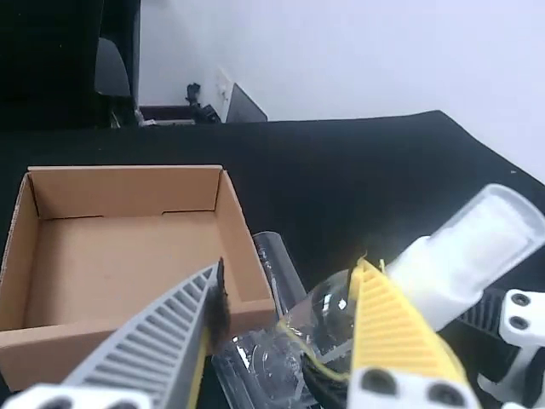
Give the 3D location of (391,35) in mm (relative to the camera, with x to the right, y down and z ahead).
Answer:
(284, -363, 860)

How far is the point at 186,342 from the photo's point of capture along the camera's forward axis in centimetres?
9.1

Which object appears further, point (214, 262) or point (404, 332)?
point (214, 262)

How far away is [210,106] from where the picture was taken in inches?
69.08

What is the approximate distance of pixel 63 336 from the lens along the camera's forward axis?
0.659ft

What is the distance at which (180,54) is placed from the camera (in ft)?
5.852

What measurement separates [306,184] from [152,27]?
60.17 inches

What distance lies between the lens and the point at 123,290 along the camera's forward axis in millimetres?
293

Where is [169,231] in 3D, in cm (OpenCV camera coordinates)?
(-8.4, 2.8, 34.8)

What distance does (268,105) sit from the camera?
134.0 cm

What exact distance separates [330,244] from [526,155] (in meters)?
0.476

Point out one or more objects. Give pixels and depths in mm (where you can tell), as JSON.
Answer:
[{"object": "cardboard box", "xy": [127, 256], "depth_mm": 317}, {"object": "clear bottle", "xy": [277, 260]}, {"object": "uncapped bottle", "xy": [255, 362], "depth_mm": 244}]

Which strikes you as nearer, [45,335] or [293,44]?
[45,335]

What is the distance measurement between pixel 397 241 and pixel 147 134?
31.5 cm

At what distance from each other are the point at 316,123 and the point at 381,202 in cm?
18.3

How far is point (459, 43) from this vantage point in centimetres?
72.9

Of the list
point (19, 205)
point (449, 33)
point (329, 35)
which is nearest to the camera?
point (19, 205)

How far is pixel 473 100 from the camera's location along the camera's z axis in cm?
72.1
